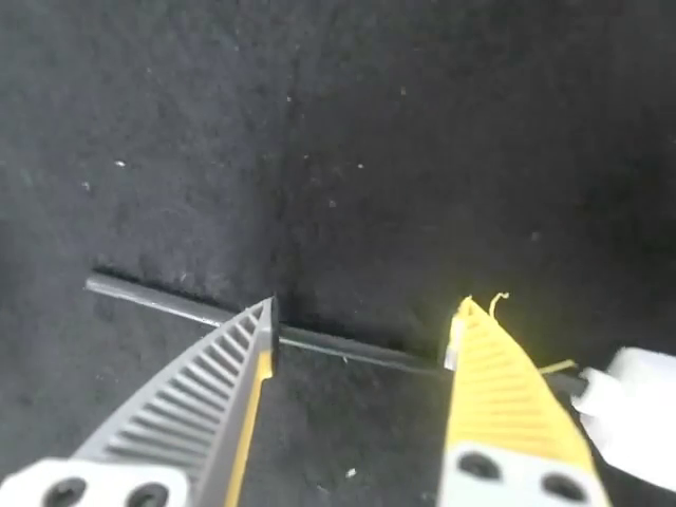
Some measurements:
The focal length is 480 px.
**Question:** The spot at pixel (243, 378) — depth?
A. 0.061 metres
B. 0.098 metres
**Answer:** B

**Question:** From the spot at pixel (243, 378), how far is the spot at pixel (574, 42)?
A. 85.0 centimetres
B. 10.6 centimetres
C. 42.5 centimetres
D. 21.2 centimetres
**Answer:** B

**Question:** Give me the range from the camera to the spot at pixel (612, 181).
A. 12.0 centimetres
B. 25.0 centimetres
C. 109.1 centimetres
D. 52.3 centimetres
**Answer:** A

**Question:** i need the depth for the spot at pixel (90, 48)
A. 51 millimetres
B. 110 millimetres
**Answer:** B

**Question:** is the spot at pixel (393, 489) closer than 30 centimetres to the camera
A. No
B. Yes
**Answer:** B

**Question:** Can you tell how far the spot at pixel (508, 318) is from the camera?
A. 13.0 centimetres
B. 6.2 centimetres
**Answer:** A

